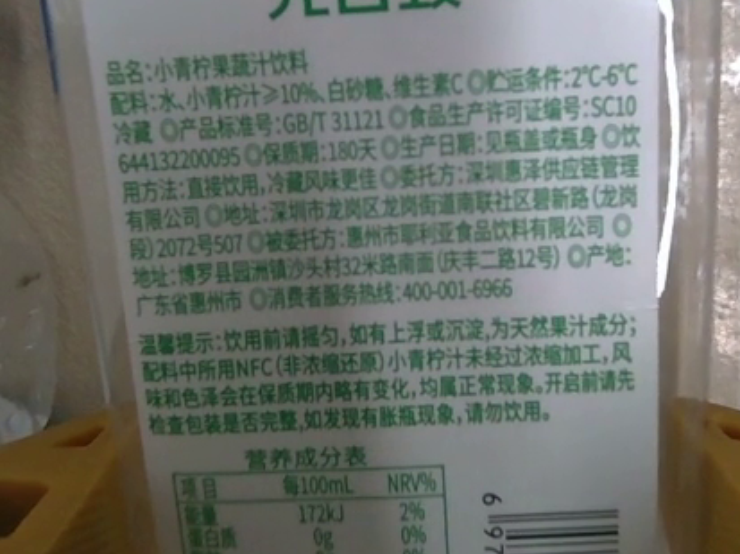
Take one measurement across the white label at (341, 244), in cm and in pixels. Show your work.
Physical size: about 5.2 cm
Opposite edges: (117, 247), (656, 241)
Size in the image = sqrt((656 - 117)^2 + (247 - 241)^2) = 539 px
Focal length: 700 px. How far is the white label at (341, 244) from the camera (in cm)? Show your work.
Distance = focal length * physical size / size in the image = 700 * 5.2 / 539 = 6.8 cm
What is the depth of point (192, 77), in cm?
6.4
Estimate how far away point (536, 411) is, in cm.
6.8
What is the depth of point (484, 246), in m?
0.07
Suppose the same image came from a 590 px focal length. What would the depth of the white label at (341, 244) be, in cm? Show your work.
Distance = focal length * physical size / size in the image = 590 * 5.2 / 539 = 5.7 cm
